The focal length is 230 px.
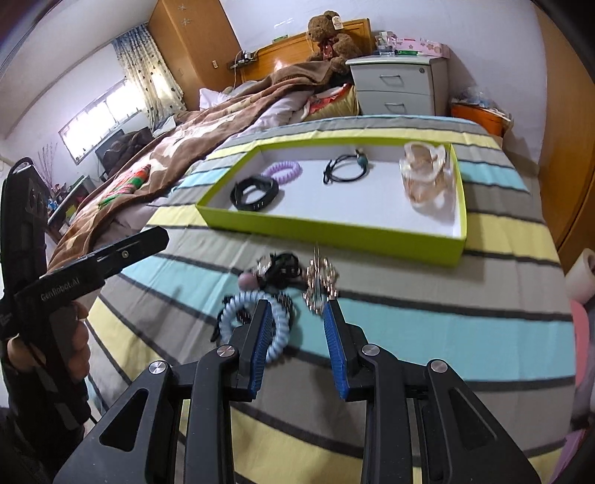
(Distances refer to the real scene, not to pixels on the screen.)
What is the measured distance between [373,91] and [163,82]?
7.968 ft

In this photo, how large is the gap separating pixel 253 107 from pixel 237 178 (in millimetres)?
858

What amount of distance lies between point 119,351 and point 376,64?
118.6 cm

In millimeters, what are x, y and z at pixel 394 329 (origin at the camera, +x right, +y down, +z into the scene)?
(65, 52, 135)

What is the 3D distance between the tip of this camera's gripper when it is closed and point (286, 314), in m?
0.031

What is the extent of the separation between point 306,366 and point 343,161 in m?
0.245

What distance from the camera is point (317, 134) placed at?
370 mm

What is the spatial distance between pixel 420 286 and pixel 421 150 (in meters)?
0.147

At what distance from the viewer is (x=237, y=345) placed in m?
0.084

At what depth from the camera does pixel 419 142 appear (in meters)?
0.208

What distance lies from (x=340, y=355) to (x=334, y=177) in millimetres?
216

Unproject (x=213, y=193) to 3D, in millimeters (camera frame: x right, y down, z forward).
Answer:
(-106, -74, 277)

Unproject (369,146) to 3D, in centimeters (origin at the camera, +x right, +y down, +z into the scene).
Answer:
(9.0, -12.8, 25.1)

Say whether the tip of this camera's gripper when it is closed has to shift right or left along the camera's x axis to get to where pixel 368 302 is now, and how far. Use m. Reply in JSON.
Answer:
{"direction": "right", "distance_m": 0.050}

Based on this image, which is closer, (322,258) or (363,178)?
(322,258)

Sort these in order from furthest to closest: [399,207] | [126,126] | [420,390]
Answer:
1. [126,126]
2. [399,207]
3. [420,390]

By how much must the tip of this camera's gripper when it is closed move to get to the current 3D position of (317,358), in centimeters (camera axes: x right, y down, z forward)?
(1.3, 3.4, 0.9)

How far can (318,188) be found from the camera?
254 mm

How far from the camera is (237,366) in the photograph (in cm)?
7.4

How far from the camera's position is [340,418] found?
10.7cm

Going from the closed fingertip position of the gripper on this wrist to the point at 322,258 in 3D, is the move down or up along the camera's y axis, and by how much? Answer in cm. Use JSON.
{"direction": "up", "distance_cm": 2.9}

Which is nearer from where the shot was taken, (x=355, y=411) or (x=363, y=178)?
(x=355, y=411)

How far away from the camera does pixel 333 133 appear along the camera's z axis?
357mm

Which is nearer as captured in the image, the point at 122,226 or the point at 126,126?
the point at 122,226

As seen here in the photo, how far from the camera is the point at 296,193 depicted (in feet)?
0.852

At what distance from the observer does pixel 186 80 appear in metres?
1.730

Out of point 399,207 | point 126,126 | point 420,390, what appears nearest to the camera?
point 420,390
